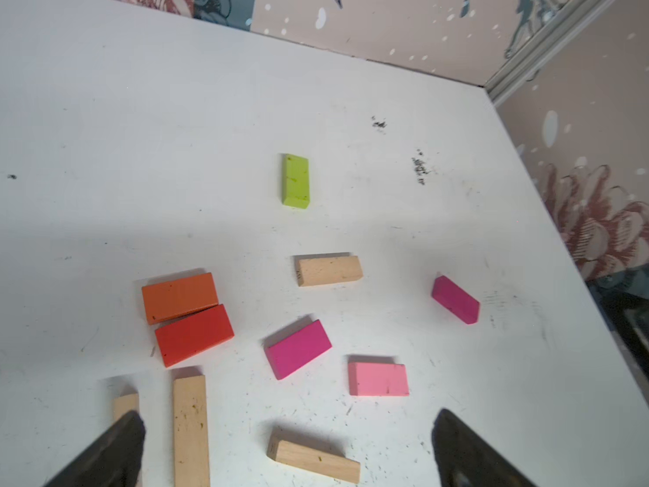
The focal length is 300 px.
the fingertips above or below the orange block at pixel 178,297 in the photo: below
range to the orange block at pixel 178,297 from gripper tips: 188 mm
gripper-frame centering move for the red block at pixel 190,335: left 81 mm, down 82 mm
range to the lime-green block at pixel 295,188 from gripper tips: 279 mm
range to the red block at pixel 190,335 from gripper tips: 176 mm
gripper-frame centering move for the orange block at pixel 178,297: left 94 mm, down 59 mm
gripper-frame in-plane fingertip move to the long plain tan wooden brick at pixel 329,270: right 48 mm, down 69 mm
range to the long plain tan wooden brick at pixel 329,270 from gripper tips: 233 mm
